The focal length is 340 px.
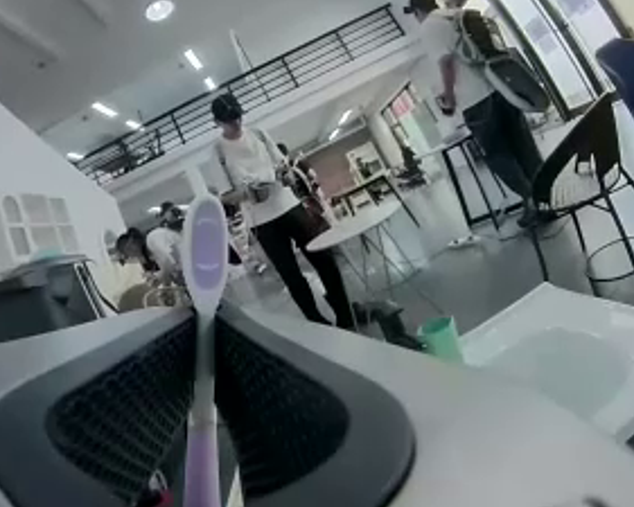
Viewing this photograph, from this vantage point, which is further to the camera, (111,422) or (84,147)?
(84,147)

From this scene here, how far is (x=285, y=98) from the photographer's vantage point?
232.47 inches

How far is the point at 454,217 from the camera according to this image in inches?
141.20

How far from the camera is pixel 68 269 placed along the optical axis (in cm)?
118.0

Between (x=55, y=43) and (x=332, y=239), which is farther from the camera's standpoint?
(x=55, y=43)

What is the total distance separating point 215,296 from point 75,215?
418.9 cm

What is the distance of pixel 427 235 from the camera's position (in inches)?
136.60

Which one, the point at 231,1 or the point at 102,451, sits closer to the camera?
the point at 102,451

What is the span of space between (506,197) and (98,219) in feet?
14.798

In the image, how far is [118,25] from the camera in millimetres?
4992

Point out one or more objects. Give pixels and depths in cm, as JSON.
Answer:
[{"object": "toothbrush", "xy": [204, 258], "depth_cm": 11.0}]

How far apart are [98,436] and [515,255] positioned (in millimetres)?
2377

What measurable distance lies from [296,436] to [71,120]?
8.544 meters

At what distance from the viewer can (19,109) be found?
201.04 inches

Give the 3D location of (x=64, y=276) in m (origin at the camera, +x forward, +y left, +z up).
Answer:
(1.131, 0.962, -0.146)

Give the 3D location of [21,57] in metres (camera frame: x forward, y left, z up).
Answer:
(4.154, 5.580, 3.526)

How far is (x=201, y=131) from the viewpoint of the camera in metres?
6.367

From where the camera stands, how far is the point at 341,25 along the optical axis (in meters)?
6.040
